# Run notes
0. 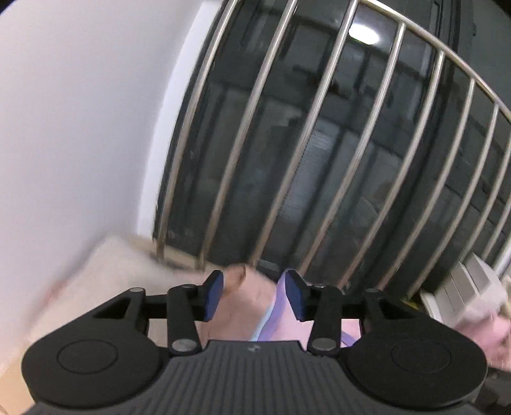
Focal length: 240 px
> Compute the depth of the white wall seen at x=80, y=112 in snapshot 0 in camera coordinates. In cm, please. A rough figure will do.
31
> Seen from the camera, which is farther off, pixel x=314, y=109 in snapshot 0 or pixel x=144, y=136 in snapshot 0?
pixel x=144, y=136 in snapshot 0
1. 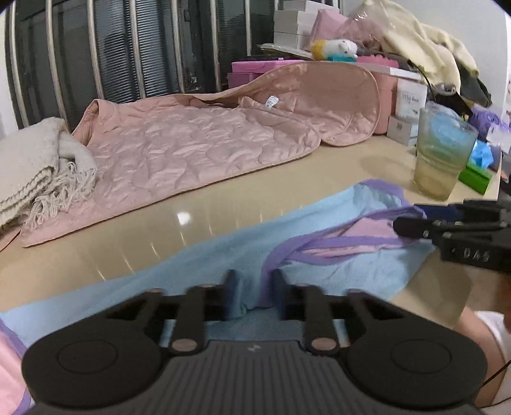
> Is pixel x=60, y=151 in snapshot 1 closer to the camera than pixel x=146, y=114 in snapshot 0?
Yes
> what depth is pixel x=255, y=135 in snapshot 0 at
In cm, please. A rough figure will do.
56
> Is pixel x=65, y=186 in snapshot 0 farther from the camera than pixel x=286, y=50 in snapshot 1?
No
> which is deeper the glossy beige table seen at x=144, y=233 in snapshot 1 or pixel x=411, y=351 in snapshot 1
glossy beige table seen at x=144, y=233 in snapshot 1
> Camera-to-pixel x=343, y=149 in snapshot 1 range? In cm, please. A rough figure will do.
38
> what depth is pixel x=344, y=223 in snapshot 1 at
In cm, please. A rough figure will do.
20
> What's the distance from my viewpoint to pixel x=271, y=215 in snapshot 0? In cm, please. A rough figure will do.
58
